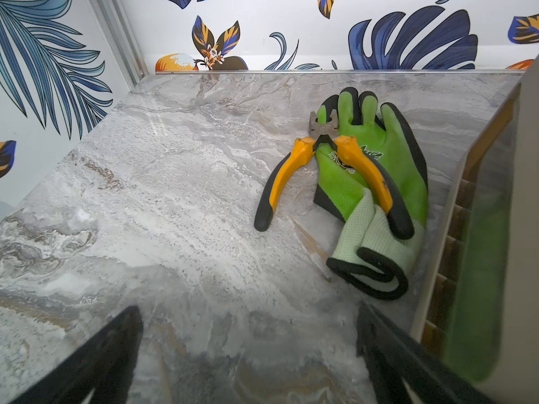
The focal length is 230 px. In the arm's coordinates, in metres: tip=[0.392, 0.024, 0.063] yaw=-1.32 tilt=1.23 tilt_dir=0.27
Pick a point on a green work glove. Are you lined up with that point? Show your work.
Green work glove: pixel (407, 170)
Spot straight below the gripper: (256, 348)
Error right in the picture ≈ 0.135 m
Error up in the picture ≈ 0.120 m
Picture right, in the arm's axes = (cos(yaw), sin(yaw)) = (cos(-1.32), sin(-1.32)) = (0.248, -0.969)
Picture up, in the arm's axes = (-sin(yaw), cos(yaw)) = (0.969, 0.248)
Move = error right × picture right + error up × picture up = 0.135 × (0.248, -0.969) + 0.120 × (0.969, 0.248) = (0.150, -0.101) m
Target = tip + move = (0.392, 0.024) + (0.150, -0.101) = (0.542, -0.077) m
Length of the move = √(0.150² + (-0.101)²) = 0.181 m
Lined up (within 0.02 m)? 0.181 ≥ 0.02, so no
